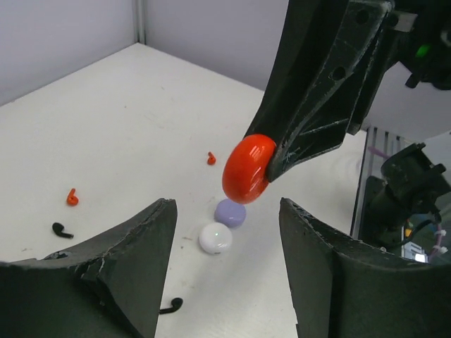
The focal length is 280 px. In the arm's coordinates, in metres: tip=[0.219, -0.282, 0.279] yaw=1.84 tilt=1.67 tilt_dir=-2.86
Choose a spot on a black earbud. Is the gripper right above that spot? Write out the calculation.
Black earbud: pixel (177, 302)
Where the gripper would land: (193, 337)
Gap right in the picture: about -0.024 m
Gap up in the picture: about 0.037 m
Picture right, in the arm's axes = (cos(yaw), sin(yaw)) = (cos(1.84), sin(1.84)) = (-0.266, 0.964)
Picture up, in the arm's axes = (-sin(yaw), cos(yaw)) = (-0.964, -0.266)
Move = gap right * picture right + gap up * picture up = -0.024 * (-0.266, 0.964) + 0.037 * (-0.964, -0.266) = (-0.029, -0.033) m
New position = tip + move = (0.219, -0.282) + (-0.029, -0.033) = (0.190, -0.315) m
Length of the move = sqrt((-0.029)^2 + (-0.033)^2) = 0.044 m
Lined up (within 0.02 m)? 0.044 >= 0.02, so no
